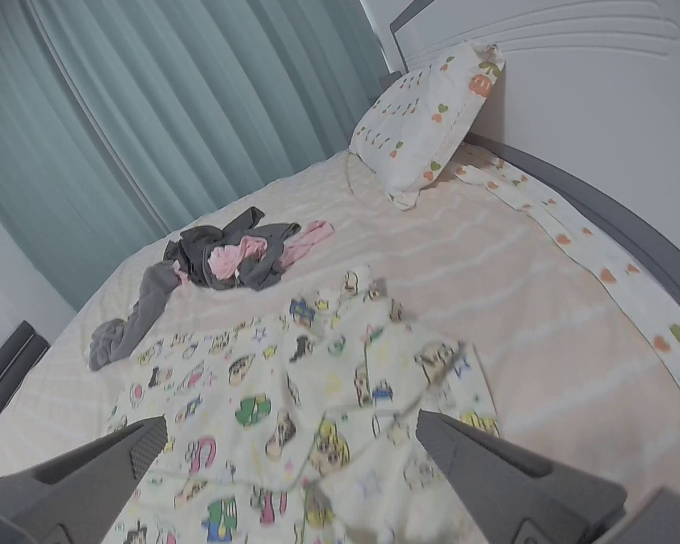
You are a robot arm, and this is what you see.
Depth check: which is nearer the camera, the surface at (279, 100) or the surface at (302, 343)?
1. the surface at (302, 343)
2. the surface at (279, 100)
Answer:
1
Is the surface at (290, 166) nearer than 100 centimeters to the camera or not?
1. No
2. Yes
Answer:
1
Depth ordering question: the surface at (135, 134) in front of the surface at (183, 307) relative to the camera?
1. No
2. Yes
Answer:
1
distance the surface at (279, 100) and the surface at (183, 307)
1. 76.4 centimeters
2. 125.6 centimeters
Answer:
2
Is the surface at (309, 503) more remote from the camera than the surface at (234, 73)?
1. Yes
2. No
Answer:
2
